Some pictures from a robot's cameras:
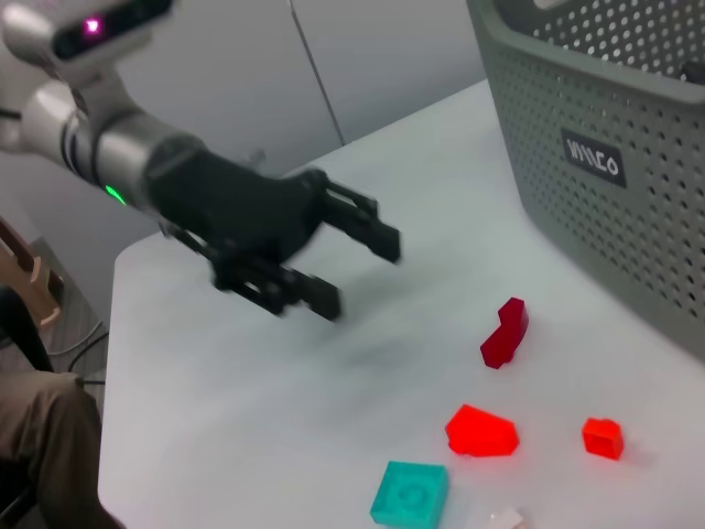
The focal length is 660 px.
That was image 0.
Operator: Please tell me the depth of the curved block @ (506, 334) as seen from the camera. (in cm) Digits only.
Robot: 40.4
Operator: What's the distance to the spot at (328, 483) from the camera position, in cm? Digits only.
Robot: 37.9
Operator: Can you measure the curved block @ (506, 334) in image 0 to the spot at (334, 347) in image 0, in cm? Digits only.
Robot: 13.3
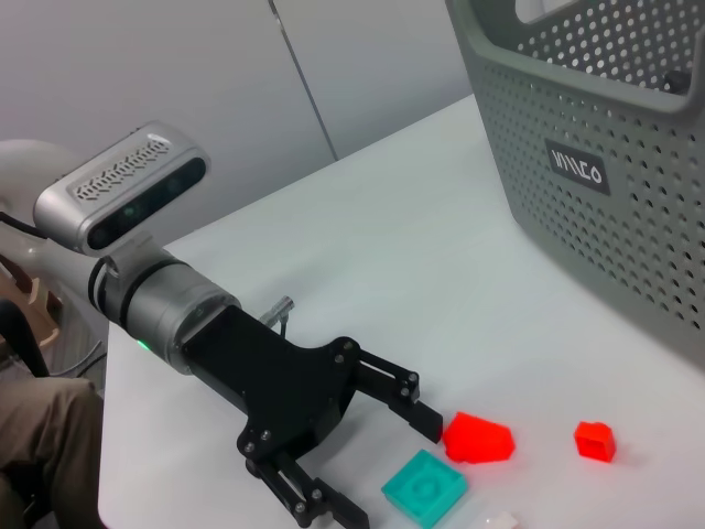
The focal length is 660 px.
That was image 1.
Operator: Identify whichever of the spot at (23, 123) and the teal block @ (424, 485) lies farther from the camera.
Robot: spot at (23, 123)
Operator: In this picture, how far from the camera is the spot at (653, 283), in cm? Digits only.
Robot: 34.9
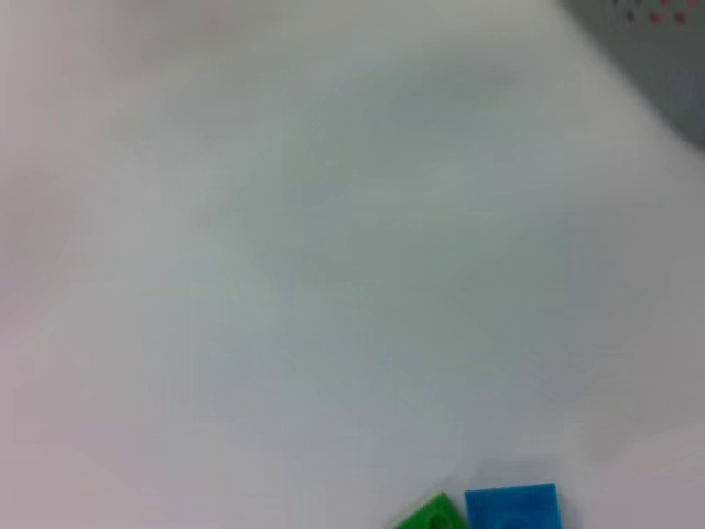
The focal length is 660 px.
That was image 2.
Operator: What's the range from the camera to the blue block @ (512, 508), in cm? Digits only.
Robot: 24.7
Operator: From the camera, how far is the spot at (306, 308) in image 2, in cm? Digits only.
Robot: 28.8
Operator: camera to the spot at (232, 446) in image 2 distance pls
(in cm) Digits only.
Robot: 27.1
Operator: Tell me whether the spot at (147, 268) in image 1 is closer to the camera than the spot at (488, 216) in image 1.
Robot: yes
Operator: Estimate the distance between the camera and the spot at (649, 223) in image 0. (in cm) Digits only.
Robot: 33.3
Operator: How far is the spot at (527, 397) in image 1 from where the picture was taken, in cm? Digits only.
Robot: 38.8
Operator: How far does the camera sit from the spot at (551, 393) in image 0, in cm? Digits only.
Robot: 37.7
